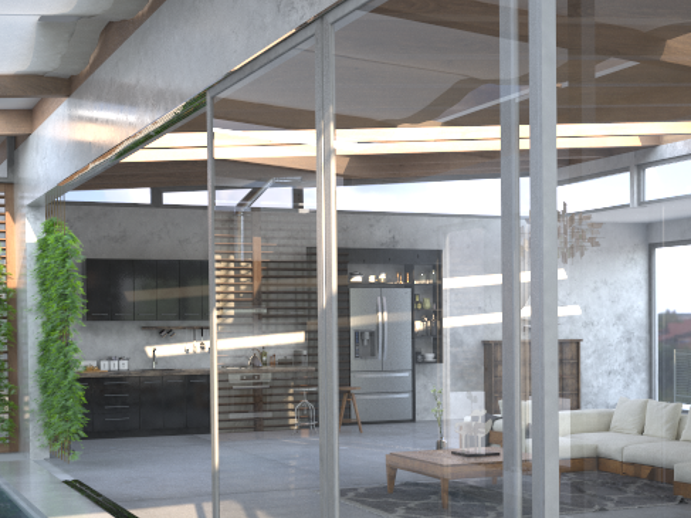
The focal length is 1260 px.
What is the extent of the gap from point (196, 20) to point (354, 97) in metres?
2.47

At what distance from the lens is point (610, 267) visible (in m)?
3.50

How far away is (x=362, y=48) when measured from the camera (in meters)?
5.02

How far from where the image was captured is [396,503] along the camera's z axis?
4662 mm

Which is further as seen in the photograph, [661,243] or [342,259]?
[342,259]

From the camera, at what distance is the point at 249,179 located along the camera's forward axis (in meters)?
6.42

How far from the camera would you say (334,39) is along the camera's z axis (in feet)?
17.4

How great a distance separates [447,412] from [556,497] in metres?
0.70

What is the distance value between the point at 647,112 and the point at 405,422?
5.57 feet

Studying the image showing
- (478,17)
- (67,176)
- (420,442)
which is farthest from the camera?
(67,176)

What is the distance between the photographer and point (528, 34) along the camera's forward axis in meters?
3.79

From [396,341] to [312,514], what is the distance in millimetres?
1218

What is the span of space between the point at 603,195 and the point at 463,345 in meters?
0.85

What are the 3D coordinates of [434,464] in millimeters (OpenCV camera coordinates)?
(311, 719, 4352)

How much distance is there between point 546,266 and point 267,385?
2704 mm

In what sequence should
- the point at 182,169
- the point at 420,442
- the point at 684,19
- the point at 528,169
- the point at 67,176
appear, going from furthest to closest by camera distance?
the point at 182,169 → the point at 67,176 → the point at 420,442 → the point at 528,169 → the point at 684,19

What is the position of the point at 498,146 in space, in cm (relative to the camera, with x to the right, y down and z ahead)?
(48, -35, 395)

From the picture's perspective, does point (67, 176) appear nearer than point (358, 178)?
No

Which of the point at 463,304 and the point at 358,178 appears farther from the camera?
the point at 358,178

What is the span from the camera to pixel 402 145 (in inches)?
183

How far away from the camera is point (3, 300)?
14.6 metres

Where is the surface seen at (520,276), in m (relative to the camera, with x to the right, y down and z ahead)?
(0.53, 0.05, 3.81)

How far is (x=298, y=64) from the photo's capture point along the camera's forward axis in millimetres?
5725
